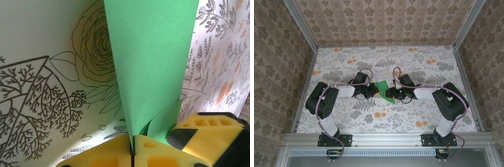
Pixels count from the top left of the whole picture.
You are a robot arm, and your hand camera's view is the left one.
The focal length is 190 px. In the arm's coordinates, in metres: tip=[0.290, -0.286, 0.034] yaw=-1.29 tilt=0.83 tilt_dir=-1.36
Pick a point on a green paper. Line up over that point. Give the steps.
Green paper: pixel (151, 36)
Spot straight below the gripper: (107, 126)
Offset right in the picture ≈ 0.027 m
Offset up in the picture ≈ 0.046 m
Picture right, in the arm's axes = (cos(yaw), sin(yaw)) = (cos(-1.29), sin(-1.29)) = (0.277, -0.961)
Picture up, in the arm's axes = (-sin(yaw), cos(yaw)) = (0.961, 0.277)
Move = offset right × picture right + offset up × picture up = 0.027 × (0.277, -0.961) + 0.046 × (0.961, 0.277) = (0.052, -0.013) m
New position = tip + move = (0.290, -0.286) + (0.052, -0.013) = (0.342, -0.299) m
Length of the move = √(0.052² + (-0.013)²) = 0.054 m
Lined up to begin with (within 0.02 m)? 0.054 ≥ 0.02, so no
